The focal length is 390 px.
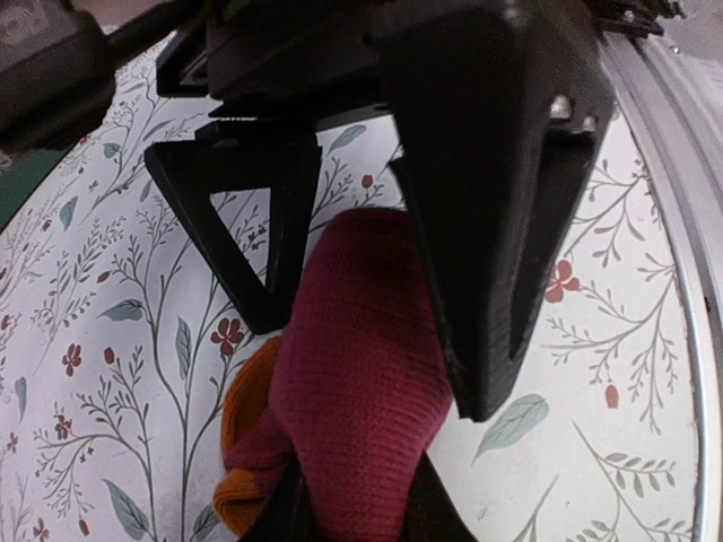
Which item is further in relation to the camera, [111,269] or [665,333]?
[111,269]

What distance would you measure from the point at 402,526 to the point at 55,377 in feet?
0.613

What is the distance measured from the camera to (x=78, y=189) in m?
0.228

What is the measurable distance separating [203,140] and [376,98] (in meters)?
0.058

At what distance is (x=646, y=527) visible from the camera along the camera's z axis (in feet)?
0.267

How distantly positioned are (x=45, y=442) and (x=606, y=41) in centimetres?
43.2

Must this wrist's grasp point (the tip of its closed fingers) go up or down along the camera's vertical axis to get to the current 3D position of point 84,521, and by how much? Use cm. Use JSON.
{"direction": "down", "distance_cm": 5.9}

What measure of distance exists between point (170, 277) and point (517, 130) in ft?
0.555

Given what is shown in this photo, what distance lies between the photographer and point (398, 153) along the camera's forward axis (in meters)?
0.180

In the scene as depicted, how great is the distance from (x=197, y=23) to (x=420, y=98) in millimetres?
68

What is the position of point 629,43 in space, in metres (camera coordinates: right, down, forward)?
(0.207, -0.169, 0.208)

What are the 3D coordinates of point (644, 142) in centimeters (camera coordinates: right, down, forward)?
(15.3, -6.5, 15.9)

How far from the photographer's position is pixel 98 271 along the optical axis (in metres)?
0.180

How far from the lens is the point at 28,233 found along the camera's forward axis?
0.220 meters

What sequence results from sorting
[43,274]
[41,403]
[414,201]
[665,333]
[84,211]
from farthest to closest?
[84,211], [43,274], [41,403], [665,333], [414,201]

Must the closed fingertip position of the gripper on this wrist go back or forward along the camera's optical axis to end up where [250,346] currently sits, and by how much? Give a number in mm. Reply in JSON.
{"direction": "forward", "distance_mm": 49}

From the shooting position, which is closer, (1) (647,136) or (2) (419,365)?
(2) (419,365)

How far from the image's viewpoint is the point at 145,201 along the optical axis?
20.1 centimetres

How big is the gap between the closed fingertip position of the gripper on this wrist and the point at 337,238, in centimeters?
5.9

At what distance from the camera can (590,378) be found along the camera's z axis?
0.113m

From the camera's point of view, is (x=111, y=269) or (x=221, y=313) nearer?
(x=221, y=313)

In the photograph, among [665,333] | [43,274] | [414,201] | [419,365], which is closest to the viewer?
[414,201]

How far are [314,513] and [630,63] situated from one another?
0.996 ft

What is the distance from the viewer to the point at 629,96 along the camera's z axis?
0.587ft

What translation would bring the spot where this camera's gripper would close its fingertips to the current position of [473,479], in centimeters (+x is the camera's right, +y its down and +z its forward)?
(3.6, 1.6, 1.1)

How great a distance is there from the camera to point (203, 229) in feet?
0.391

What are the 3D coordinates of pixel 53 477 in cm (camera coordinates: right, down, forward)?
(-14.4, 10.0, 12.3)
